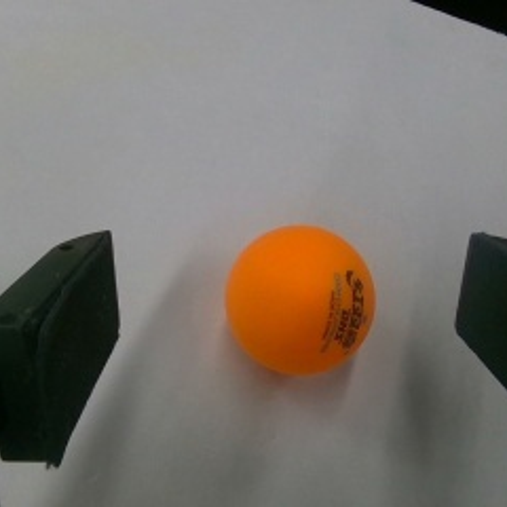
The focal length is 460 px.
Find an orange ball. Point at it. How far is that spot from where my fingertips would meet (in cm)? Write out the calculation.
Where the fingertips would meet: pixel (281, 261), depth ≈ 11.2 cm
Orange ball: pixel (301, 298), depth ≈ 10.7 cm
Forward = object depth - fingertip depth = 10.7 - 11.2 = -0.5 cm
Right of the fingertips ≈ 0.4 cm
Down from the fingertips ≈ 0.9 cm
Total distance = √(forward² + right² + down²) = √((-0.5)² + 0.4² + 0.9²) = 1.1 cm
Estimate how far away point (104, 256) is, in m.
0.090
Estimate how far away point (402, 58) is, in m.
0.214
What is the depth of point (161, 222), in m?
0.151
